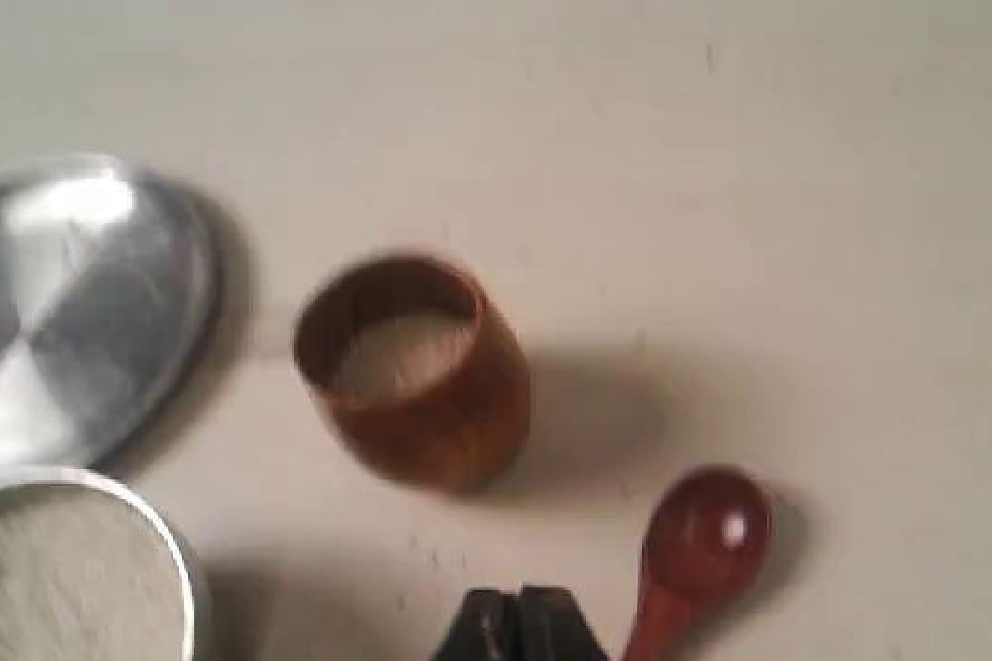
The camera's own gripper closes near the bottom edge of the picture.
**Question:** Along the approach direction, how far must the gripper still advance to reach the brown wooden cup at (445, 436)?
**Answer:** 172mm

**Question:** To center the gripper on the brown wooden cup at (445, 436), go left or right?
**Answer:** Left

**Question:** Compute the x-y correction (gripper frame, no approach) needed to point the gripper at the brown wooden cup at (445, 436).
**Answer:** 23mm left, 39mm down

